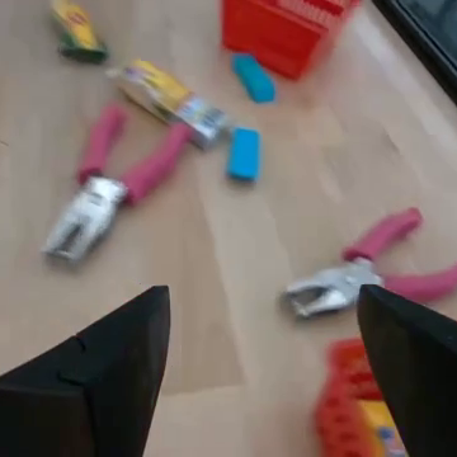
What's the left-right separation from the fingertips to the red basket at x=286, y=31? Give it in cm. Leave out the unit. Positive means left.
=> -4.4
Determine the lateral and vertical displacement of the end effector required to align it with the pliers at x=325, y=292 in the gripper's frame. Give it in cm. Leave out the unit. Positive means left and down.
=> (-4.8, 6.2)
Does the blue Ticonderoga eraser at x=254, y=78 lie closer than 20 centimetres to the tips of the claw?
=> No.
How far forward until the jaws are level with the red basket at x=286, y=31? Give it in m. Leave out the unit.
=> 0.300
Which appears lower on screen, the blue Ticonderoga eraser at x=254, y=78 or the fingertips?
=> The fingertips.
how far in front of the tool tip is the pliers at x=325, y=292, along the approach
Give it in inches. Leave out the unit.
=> 4.5
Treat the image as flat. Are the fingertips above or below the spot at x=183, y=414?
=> Above.
